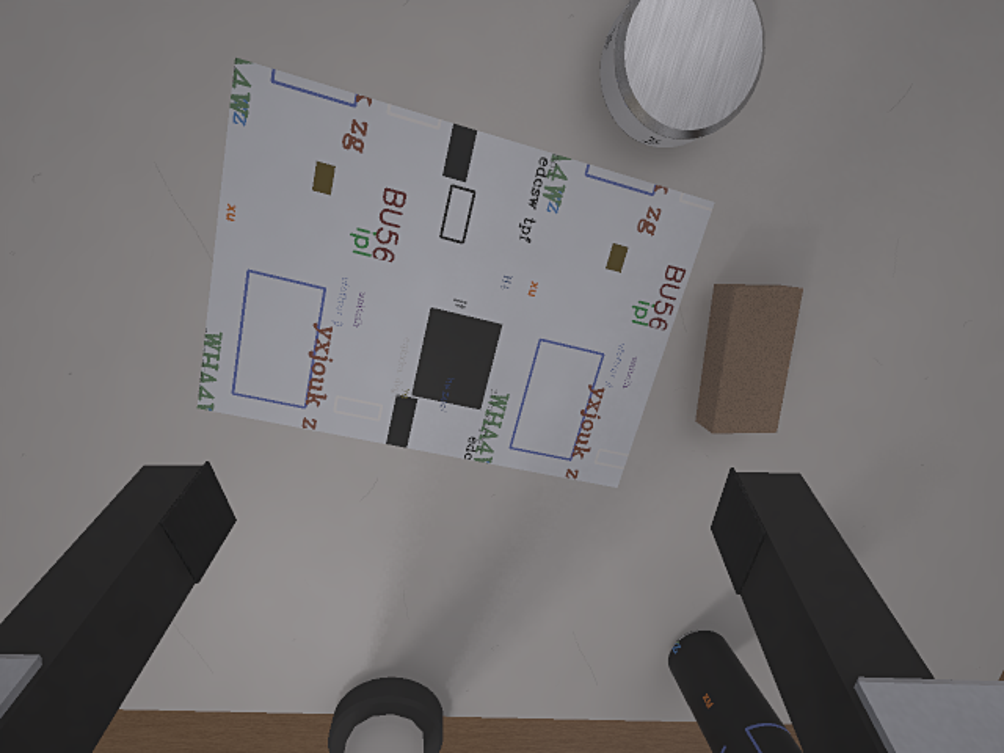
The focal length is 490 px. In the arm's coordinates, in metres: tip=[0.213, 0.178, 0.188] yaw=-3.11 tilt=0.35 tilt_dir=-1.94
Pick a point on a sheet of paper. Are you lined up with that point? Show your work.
Sheet of paper: at (436, 283)
Where the gripper would land: (454, 315)
Offset right in the image ≈ -0.010 m
Offset up in the image ≈ 0.020 m
Image right, in the arm's axes = (cos(yaw), sin(yaw)) = (cos(-3.11), sin(-3.11)) = (-1.000, -0.032)
Image up, in the arm's axes = (-sin(yaw), cos(yaw)) = (0.032, -1.000)
Move = offset right × image right + offset up × image up = -0.010 × (-1.000, -0.032) + 0.020 × (0.032, -1.000) = (0.011, -0.020) m
New position = tip + move = (0.213, 0.178) + (0.011, -0.020) = (0.224, 0.158) m
Length of the move = √(0.011² + (-0.020)²) = 0.023 m
Lined up (within 0.02 m)? 0.023 ≥ 0.02, so no
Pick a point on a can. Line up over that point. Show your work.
Can: at (681, 68)
Where the gripper would land: (454, 315)
Offset right in the image ≈ 0.126 m
Offset up in the image ≈ 0.135 m
Image right, in the arm's axes = (cos(yaw), sin(yaw)) = (cos(-3.11), sin(-3.11)) = (-1.000, -0.032)
Image up, in the arm's axes = (-sin(yaw), cos(yaw)) = (0.032, -1.000)
Move = offset right × image right + offset up × image up = 0.126 × (-1.000, -0.032) + 0.135 × (0.032, -1.000) = (-0.122, -0.139) m
New position = tip + move = (0.213, 0.178) + (-0.122, -0.139) = (0.091, 0.039) m
Length of the move = √((-0.122)² + (-0.139)²) = 0.185 m
Lined up already (within 0.02 m)? 0.185 ≥ 0.02, so no
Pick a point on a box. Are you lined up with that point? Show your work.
Box: at (747, 356)
Where the gripper would land: (454, 315)
Offset right in the image ≈ 0.191 m
Offset up in the image ≈ -0.029 m
Image right, in the arm's axes = (cos(yaw), sin(yaw)) = (cos(-3.11), sin(-3.11)) = (-1.000, -0.032)
Image up, in the arm's axes = (-sin(yaw), cos(yaw)) = (0.032, -1.000)
Move = offset right × image right + offset up × image up = 0.191 × (-1.000, -0.032) + (-0.029) × (0.032, -1.000) = (-0.192, 0.023) m
New position = tip + move = (0.213, 0.178) + (-0.192, 0.023) = (0.021, 0.201) m
Length of the move = √((-0.192)² + 0.023²) = 0.193 m
Lined up (within 0.02 m)? 0.193 ≥ 0.02, so no
